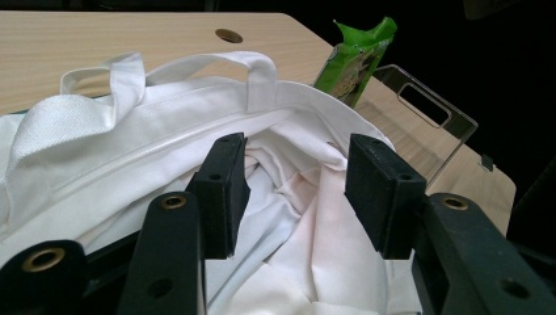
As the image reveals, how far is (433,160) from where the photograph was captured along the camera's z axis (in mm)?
444

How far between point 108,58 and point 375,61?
31.6 centimetres

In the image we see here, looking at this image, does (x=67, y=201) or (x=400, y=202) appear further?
(x=67, y=201)

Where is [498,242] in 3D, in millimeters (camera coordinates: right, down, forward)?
(48, 18, 61)

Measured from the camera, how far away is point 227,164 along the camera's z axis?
87 millimetres

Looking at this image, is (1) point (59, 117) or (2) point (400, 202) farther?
(1) point (59, 117)

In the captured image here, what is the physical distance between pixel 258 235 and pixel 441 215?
170 mm

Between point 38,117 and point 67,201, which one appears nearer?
point 38,117

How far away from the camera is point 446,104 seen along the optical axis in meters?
0.422

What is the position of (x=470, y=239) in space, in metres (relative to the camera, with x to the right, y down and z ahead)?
(0.042, 0.018, 0.061)

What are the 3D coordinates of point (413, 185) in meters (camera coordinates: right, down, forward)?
(0.038, 0.008, 0.079)

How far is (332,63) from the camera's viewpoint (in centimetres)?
25.9

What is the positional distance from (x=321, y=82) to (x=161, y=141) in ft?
0.512

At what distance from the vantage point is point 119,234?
18.8 cm

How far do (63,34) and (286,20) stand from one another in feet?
1.498

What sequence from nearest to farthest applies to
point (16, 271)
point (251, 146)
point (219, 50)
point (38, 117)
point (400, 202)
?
point (16, 271) < point (400, 202) < point (38, 117) < point (251, 146) < point (219, 50)

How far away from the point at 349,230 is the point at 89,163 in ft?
0.622

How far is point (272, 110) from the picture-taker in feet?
0.822

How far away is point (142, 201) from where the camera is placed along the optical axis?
0.200 meters

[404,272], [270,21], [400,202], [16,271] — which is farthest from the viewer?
[270,21]

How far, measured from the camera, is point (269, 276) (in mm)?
207

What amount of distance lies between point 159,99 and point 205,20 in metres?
0.368

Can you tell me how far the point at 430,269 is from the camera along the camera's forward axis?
0.073m
